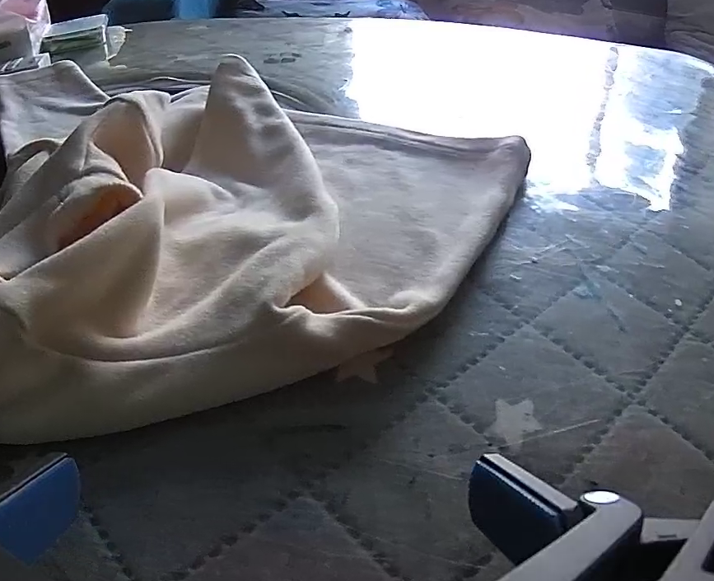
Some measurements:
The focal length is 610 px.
The estimated distance from the surface at (380, 63) to the surface at (702, 437) is 397 mm.
By my estimate, the surface at (380, 63) is 492 mm from the camera.
Comparing the surface at (702, 437) with the surface at (74, 537), the nearer to the camera is the surface at (74, 537).
Straight-line distance, the surface at (218, 432) to the surface at (74, 537): 57 mm.
Comparing the surface at (361, 388) and the surface at (444, 480), the more distant object is the surface at (361, 388).
The surface at (218, 432) appears at a camera distance of 189 mm.
Seen from the camera, the surface at (553, 27) lies at a depth of 1824 mm.
